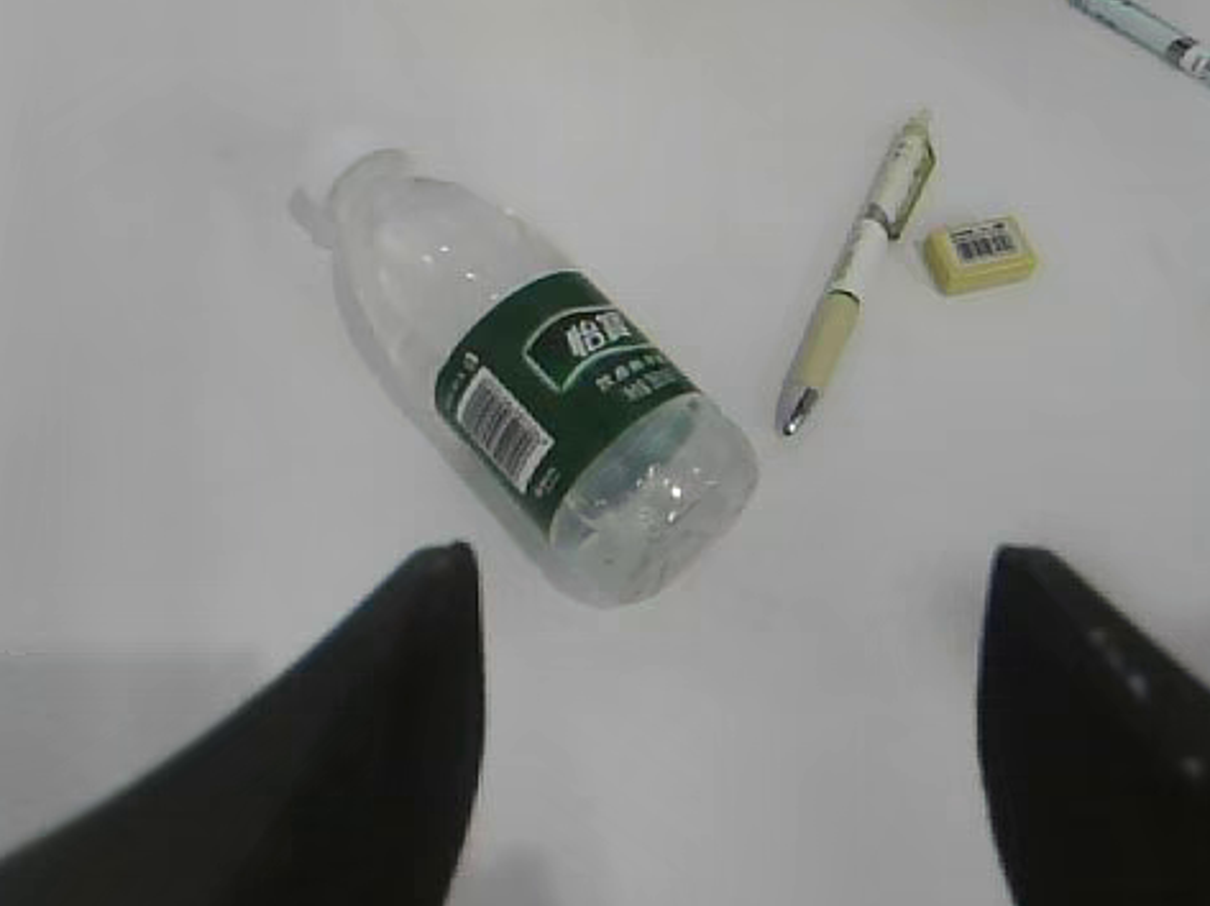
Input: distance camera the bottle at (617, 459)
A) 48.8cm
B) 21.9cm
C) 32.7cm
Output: C
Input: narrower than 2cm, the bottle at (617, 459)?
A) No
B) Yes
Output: A
